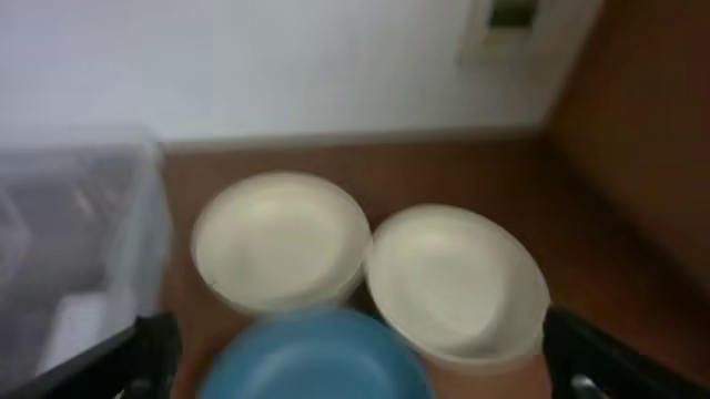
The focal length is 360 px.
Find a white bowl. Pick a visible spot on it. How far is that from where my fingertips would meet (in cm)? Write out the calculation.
Where the fingertips would meet: at (351, 330), depth ≈ 9.5 cm
White bowl: at (282, 236), depth ≈ 48.9 cm
Ahead = object depth - fingertip depth = 48.9 - 9.5 = 39.4 cm
Right of the fingertips ≈ -9.4 cm
Down from the fingertips ≈ 1.7 cm
Distance = √(ahead² + right² + down²) = √(39.4² + (-9.4)² + 1.7²) = 40.5 cm
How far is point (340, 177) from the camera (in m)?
0.585
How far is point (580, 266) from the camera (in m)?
0.486
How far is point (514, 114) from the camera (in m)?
0.689
